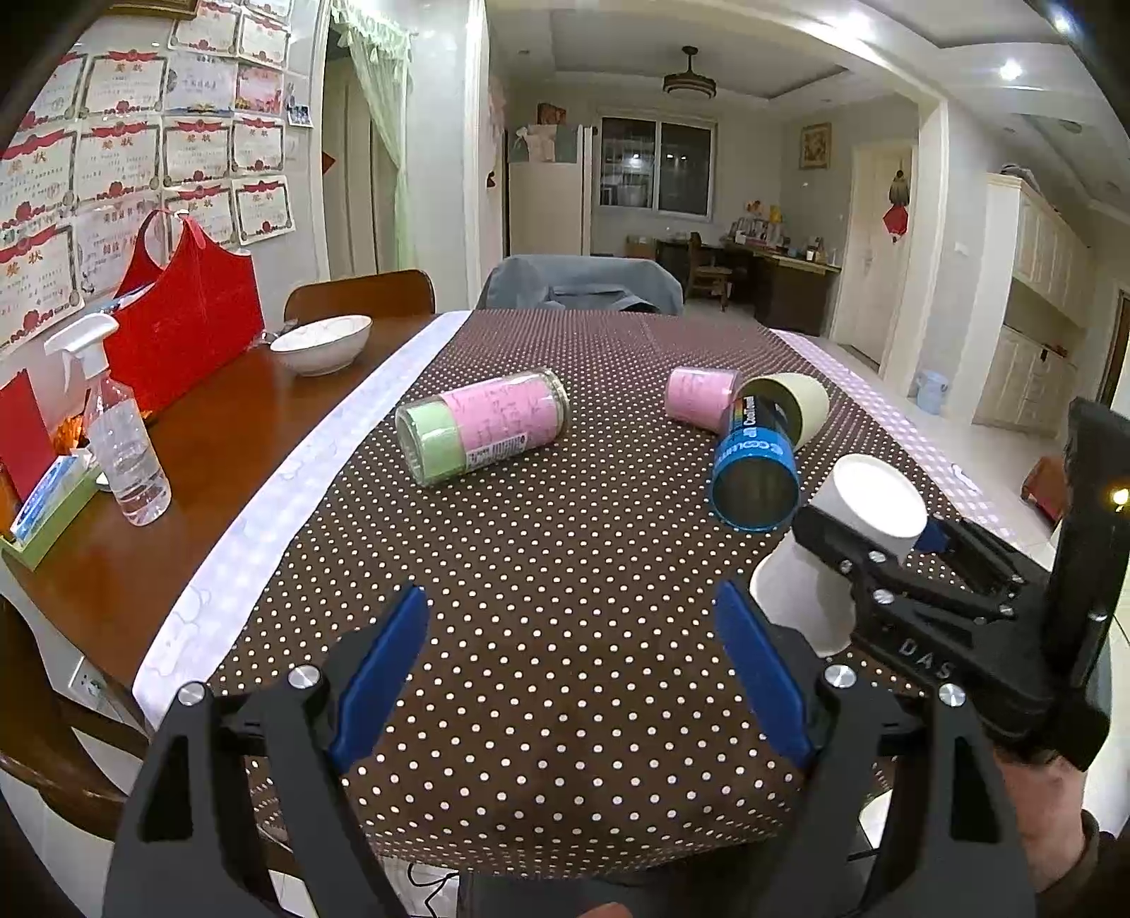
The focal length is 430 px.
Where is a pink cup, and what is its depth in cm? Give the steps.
Pixel: (700, 396)
Endpoints: (690, 423), (708, 368)
Apparent size = sqrt((708 - 690)^2 + (423 - 368)^2) = 58 px
Physical size: about 5.6 cm
Distance from the camera = focal length * physical size / apparent size = 430 * 5.6 / 58 = 41.5 cm
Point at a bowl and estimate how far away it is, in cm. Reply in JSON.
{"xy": [316, 349], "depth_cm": 50.7}
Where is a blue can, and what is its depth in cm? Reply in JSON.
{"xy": [755, 486], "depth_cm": 28.3}
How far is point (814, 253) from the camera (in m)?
3.254
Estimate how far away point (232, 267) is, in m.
0.615
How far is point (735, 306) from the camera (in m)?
4.139
